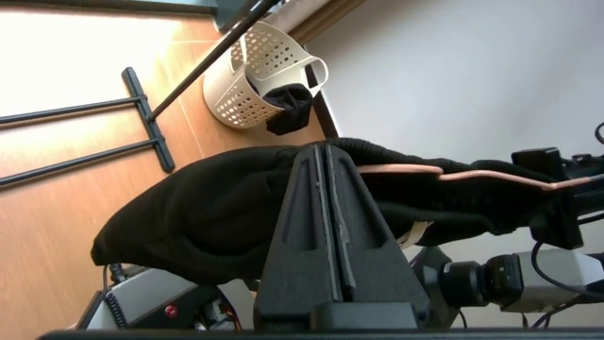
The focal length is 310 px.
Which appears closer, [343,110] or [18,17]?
[18,17]

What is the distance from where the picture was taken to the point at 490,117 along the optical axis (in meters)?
1.350

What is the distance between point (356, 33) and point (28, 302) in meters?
1.639

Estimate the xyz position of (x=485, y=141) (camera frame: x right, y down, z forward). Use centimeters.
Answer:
(84.0, -13.2, 138.5)

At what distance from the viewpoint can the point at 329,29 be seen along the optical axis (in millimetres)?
1648

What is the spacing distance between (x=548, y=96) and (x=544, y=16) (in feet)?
0.988

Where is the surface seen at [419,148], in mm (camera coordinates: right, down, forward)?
(613, -111, 1576)

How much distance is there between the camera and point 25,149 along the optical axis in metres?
0.871

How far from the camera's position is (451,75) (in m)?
1.387

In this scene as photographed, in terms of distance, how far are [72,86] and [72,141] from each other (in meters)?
0.189

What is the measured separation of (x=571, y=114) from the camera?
118.5 centimetres

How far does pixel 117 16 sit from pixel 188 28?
0.299 meters

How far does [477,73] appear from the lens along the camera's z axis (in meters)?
1.329

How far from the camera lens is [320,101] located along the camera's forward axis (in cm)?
183.8

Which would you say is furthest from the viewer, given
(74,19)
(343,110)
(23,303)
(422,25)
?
(343,110)

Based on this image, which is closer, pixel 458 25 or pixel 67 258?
pixel 67 258

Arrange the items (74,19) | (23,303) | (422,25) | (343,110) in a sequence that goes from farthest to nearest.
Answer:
(343,110)
(422,25)
(74,19)
(23,303)

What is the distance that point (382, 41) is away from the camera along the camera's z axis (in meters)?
1.507

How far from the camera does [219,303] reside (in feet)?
3.238

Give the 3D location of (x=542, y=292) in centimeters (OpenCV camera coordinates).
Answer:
(40.5, 20.4, 51.0)

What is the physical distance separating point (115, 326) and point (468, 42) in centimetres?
158.4

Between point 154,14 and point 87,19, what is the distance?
272 mm

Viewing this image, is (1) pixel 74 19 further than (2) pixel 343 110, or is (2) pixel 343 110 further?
(2) pixel 343 110
